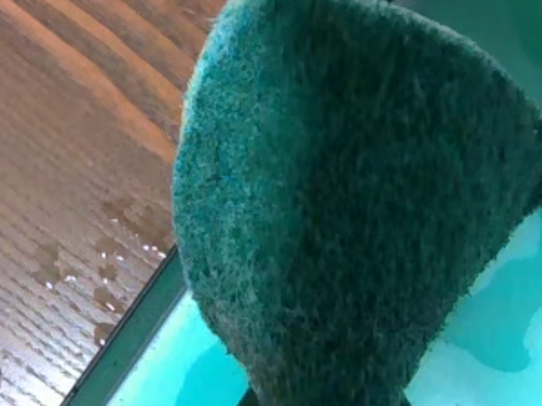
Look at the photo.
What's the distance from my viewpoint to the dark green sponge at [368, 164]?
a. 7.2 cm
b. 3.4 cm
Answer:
a
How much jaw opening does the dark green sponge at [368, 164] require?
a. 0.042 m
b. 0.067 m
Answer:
a
